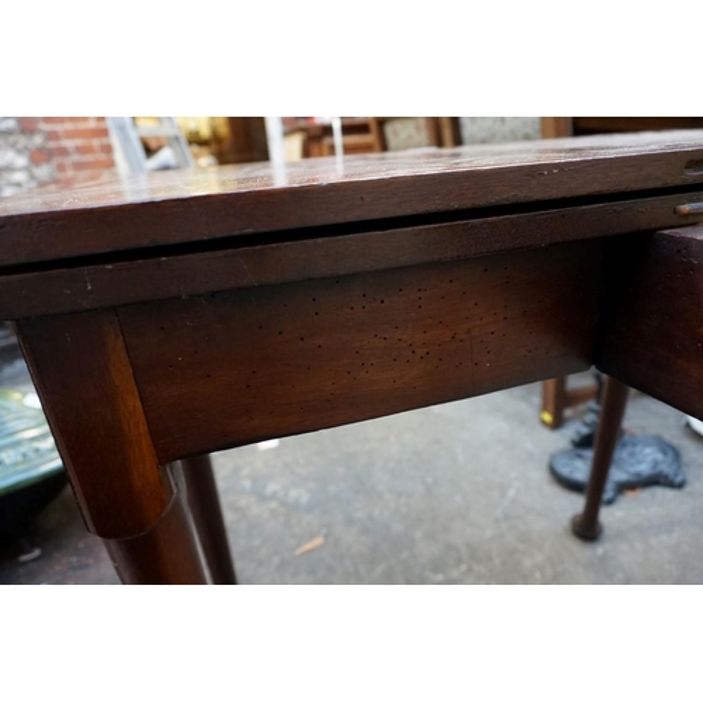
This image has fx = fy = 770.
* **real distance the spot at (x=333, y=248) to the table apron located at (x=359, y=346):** 0.078 m.
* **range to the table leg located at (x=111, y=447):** 0.530 m.
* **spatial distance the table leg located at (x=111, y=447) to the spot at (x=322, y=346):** 0.161 m.
